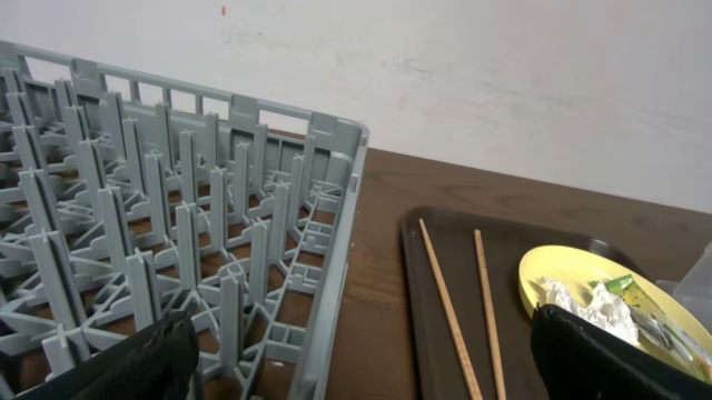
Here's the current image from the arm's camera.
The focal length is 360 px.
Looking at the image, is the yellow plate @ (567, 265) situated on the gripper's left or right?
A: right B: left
A
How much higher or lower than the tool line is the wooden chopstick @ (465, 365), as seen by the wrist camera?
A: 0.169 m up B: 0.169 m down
B
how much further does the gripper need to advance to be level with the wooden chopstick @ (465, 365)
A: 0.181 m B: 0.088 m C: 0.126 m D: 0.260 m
C
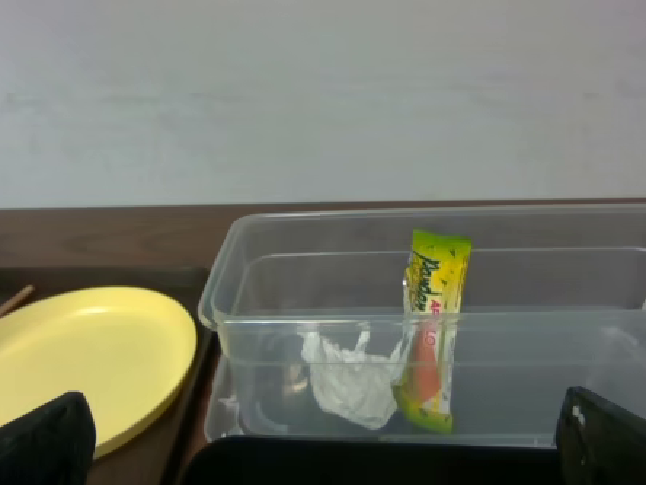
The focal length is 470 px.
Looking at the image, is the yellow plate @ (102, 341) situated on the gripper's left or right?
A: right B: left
B
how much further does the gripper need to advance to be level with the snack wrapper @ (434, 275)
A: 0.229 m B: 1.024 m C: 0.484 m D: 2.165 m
A
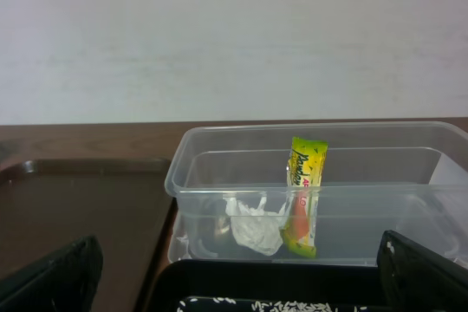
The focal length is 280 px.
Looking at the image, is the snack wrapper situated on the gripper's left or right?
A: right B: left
A
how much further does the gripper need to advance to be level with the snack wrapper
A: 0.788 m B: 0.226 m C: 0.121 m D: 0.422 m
B
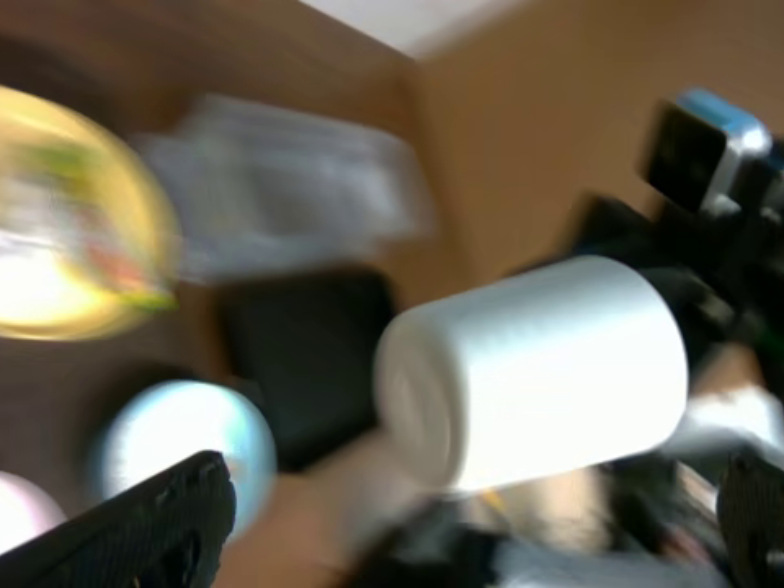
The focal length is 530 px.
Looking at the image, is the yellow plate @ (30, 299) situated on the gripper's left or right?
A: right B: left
B
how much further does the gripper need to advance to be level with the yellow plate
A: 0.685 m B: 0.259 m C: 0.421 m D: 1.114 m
B
